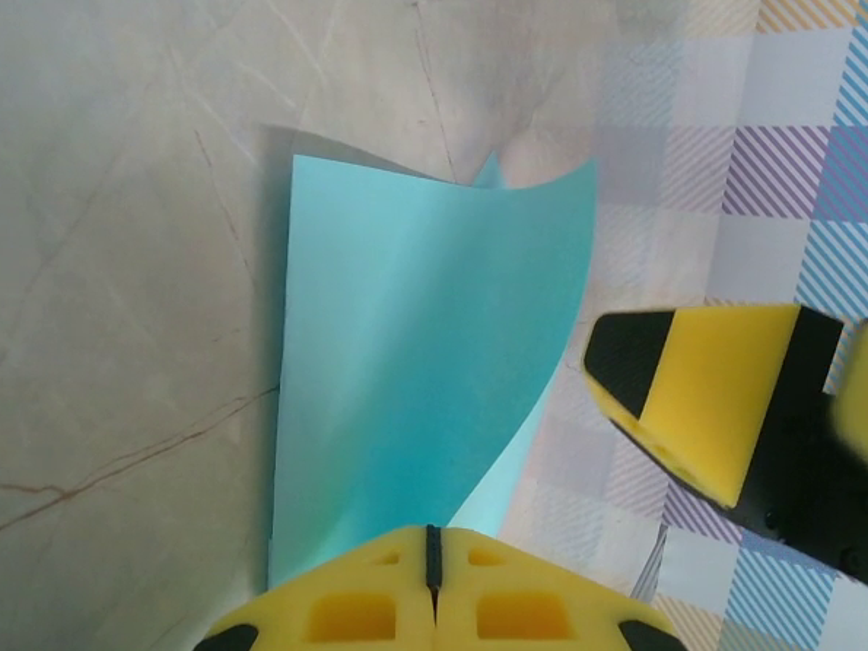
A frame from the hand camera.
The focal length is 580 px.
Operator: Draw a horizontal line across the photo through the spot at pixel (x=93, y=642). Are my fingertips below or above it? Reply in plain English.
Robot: In the photo, the fingertips are above the spot at pixel (x=93, y=642).
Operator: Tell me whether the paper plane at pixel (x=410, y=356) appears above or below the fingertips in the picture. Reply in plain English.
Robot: The paper plane at pixel (x=410, y=356) appears above the fingertips in the picture.
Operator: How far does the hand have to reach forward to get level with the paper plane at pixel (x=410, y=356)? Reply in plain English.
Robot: 1.2 inches.
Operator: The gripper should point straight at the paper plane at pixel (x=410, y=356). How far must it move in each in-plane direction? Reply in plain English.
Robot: I'd say 0.2 inches to the left and 0.8 inches up.
